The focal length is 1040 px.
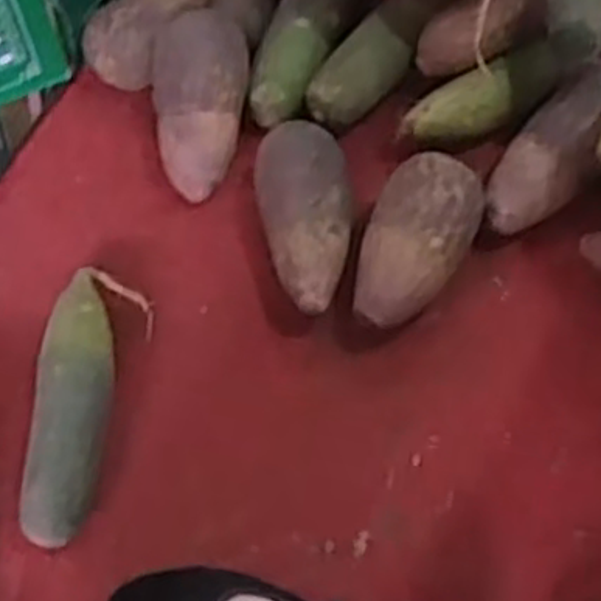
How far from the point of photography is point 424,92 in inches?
33.54

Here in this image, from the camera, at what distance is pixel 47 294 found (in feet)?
2.713

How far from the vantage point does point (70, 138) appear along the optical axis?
0.881 metres

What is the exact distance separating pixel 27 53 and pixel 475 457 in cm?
42.4

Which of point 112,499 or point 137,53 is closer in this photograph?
point 112,499

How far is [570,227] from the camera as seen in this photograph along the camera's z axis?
805 mm

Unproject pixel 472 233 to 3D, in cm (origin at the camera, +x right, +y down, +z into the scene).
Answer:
(12.7, -4.9, 77.1)

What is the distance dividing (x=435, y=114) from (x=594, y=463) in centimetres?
29.5

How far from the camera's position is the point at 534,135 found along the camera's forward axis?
80.1cm

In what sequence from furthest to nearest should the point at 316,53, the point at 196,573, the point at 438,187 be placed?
1. the point at 316,53
2. the point at 438,187
3. the point at 196,573

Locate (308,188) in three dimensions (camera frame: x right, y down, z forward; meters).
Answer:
(0.006, -0.084, 0.776)

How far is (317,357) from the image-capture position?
30.69 inches

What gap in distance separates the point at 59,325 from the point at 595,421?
0.395 meters

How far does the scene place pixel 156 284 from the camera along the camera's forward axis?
2.698 feet

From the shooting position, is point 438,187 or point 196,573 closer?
point 196,573

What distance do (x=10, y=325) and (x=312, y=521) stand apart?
286 mm

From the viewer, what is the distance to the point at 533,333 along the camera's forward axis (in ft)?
2.591

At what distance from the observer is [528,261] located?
80.6 cm

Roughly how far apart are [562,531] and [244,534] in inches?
8.56

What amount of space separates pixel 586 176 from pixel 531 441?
0.209m

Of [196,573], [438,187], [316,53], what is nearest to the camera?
[196,573]

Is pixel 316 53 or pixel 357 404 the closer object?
pixel 357 404

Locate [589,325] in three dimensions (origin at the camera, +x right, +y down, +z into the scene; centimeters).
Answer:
(21.7, 1.9, 79.0)
